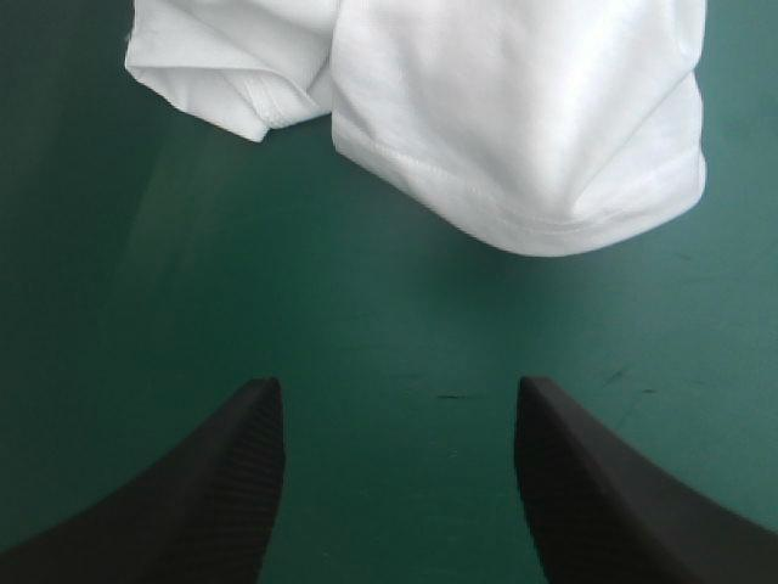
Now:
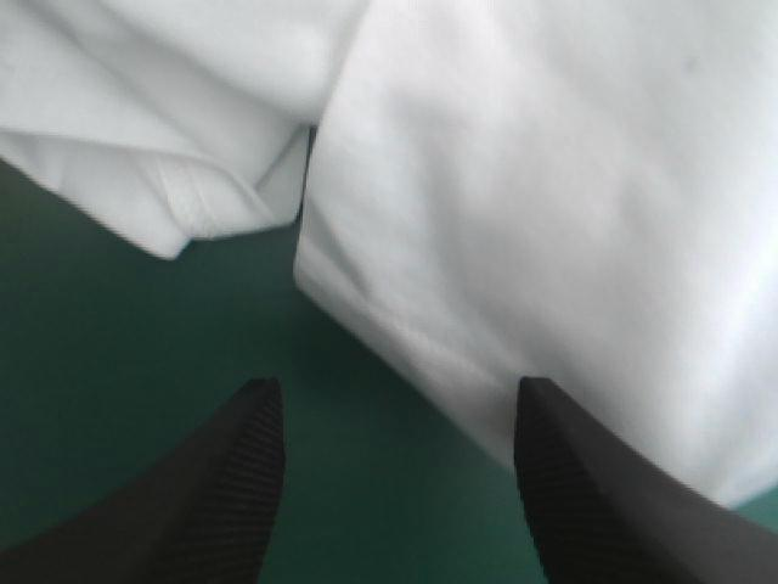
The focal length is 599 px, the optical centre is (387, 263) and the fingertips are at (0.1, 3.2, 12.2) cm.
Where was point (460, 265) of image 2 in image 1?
[425, 107]
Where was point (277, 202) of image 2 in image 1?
[321, 99]
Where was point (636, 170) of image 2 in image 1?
[506, 25]
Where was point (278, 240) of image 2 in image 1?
[320, 127]
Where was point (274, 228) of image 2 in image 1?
[320, 115]
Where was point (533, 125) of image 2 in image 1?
[453, 11]
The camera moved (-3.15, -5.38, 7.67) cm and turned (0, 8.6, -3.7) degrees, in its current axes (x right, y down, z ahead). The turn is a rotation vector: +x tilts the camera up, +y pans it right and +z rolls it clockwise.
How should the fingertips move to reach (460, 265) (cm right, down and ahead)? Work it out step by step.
In image 1: (425, 107)
Lens distortion: small
Without the rotation = (425, 107) rotated by (0, -8.6, 3.7) degrees = (345, 107)
Parallax in y = 107 − 265 = -158 px
Pixels from centre = 107 − 263 = -156 px
Depth = (focal length × move down − pixels from centre × move ahead) / parallax = (599 × (-5.38) − (-156) × 7.67) / (-158) = (-3222.62 − (-1196.52)) / (-158) = -2026.1 / (-158) = 12.8 cm
Right of the camera = (x − centre x) × depth / focal length = (460 − 387) × 12.8 / 599 = 1.6 cm
Down from the camera = (y − centre y) × depth / focal length = (265 − 263) × 12.8 / 599 = 0.0 cm
From the fingertips = (right, down, depth) − fingertips = (1.6, 0.0, 12.8) − (0.1, 3.2, 12.2) = (1.5, -3.2, 0.6) cm
Between the fingers? no
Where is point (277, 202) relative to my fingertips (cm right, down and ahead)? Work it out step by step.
In image 1: (321, 99)
Lens distortion: small
Without the rotation = (321, 99) rotated by (0, -8.6, 3.7) degrees = (239, 88)
Parallax in y = 88 − 202 = -114 px
Pixels from centre = 88 − 263 = -175 px
Depth = (focal length × move down − pixels from centre × move ahead) / parallax = (599 × (-5.38) − (-175) × 7.67) / (-114) = (-3222.62 − (-1342.25)) / (-114) = -1880.37 / (-114) = 16.5 cm
Right of the camera = (x − centre x) × depth / focal length = (277 − 387) × 16.5 / 599 = -3.0 cm
Down from the camera = (y − centre y) × depth / focal length = (202 − 263) × 16.5 / 599 = -1.7 cm
From the fingertips = (right, down, depth) − fingertips = (-3.0, -1.7, 16.5) − (0.1, 3.2, 12.2) = (-3.1, -4.9, 4.3) cm
Between the fingers? no
